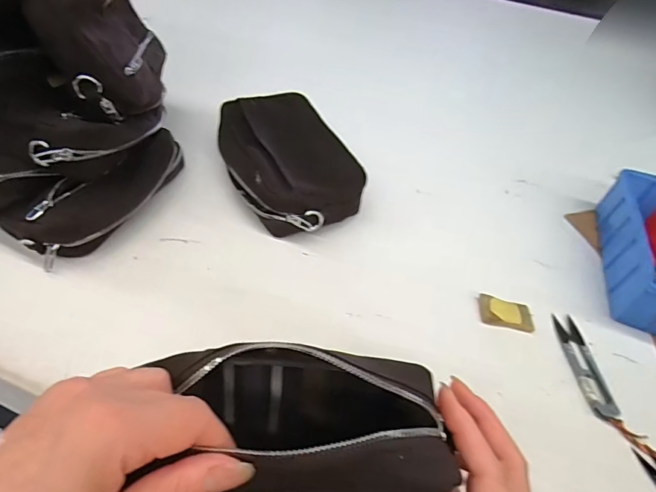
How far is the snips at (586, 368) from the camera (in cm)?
39.1
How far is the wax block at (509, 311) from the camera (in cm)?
42.1
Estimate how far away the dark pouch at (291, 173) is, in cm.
50.6
